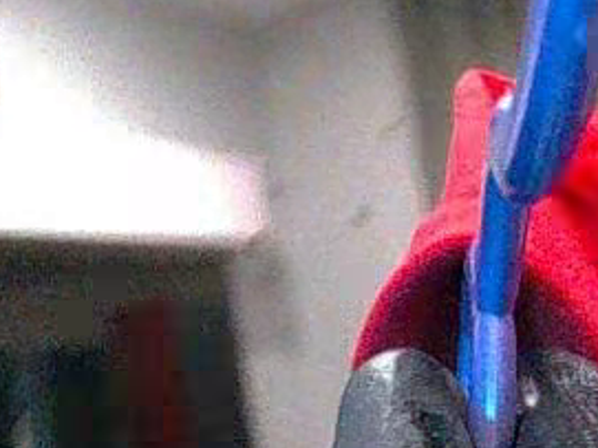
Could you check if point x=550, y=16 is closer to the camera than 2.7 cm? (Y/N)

N

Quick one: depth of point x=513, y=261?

Close to 8.1 cm.

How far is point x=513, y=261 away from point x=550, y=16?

Roughly 2.5 cm.

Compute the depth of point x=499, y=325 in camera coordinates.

8.1 cm.

